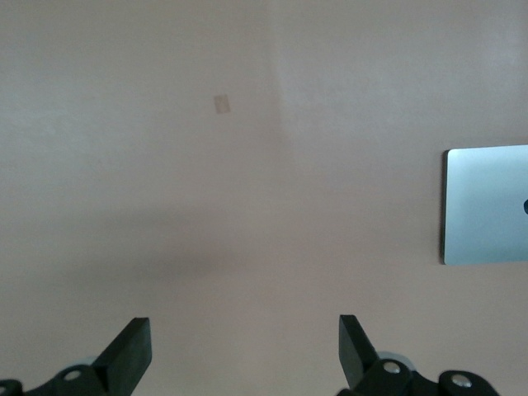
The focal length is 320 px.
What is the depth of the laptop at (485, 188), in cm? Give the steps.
Actual size: about 20.7 cm
Edges: (485, 148), (485, 262)
Size in the image = 262 - 148 = 114 px
Depth = focal length * actual size / size in the image = 320 * 20.7 / 114 = 58.1 cm
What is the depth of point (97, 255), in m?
0.575
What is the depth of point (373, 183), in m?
0.558
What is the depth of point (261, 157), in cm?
54.9
